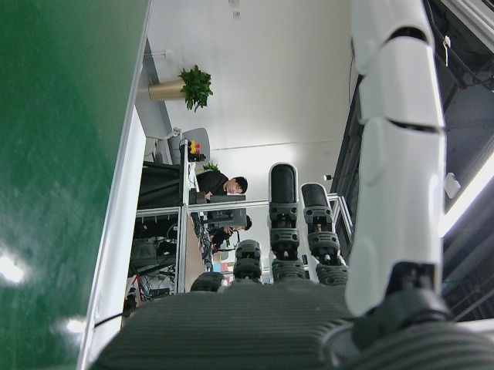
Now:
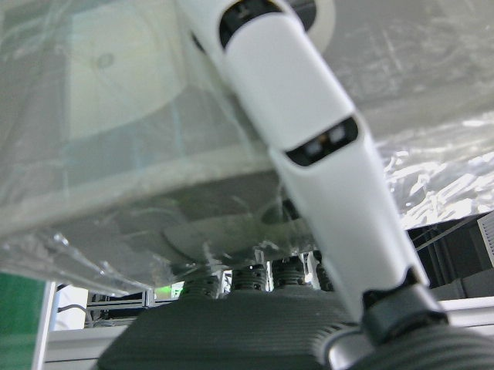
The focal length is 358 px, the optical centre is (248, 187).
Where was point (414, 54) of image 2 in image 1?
out of view
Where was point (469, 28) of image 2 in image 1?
out of view
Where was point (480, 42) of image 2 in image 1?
out of view
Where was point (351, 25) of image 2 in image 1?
out of view
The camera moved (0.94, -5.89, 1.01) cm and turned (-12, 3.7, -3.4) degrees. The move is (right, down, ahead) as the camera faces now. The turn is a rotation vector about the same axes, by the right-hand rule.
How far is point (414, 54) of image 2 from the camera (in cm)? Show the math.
In image 1: out of view, so can't triangulate
Depth by eye ≈ 9.2 cm
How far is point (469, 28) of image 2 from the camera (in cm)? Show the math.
In image 1: out of view, so can't triangulate
Depth by eye ≈ 9.2 cm
